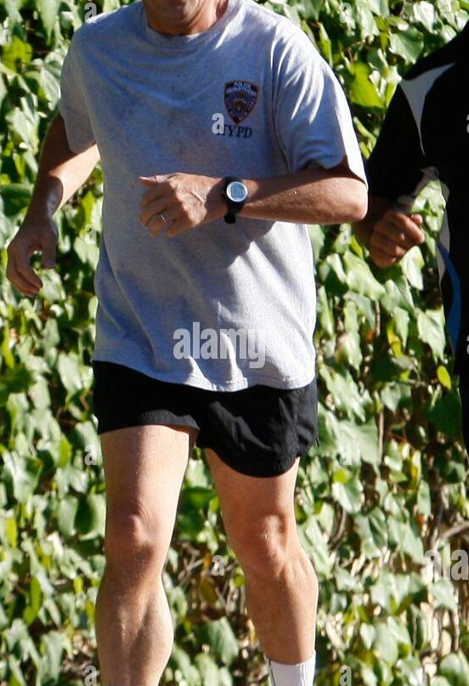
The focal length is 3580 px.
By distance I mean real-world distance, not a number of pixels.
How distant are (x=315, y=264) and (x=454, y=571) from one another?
5.15 feet

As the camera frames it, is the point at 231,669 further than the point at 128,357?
Yes

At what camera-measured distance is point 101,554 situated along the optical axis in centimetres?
1022

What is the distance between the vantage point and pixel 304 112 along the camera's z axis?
301 inches

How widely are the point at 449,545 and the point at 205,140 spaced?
4845mm

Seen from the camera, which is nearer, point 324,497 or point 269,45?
point 269,45

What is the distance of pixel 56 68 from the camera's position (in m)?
9.95

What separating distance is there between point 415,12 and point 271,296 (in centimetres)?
425

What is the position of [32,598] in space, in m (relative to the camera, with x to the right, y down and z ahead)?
(-0.55, 0.70, 9.77)

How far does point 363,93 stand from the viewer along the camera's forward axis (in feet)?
37.4

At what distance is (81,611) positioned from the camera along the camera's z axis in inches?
399

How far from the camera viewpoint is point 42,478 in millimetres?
9986

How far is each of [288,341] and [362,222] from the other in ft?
3.95

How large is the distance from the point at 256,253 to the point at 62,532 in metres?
2.34

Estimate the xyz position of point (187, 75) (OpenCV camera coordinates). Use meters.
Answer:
(-0.10, -0.58, 7.70)

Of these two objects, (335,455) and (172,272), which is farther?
(335,455)

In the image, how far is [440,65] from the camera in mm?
8949

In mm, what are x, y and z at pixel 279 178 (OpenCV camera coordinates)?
(92, -339, 7396)

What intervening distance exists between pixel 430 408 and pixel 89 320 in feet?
6.80

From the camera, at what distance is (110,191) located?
780 centimetres

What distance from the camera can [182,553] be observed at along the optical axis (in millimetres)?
10696
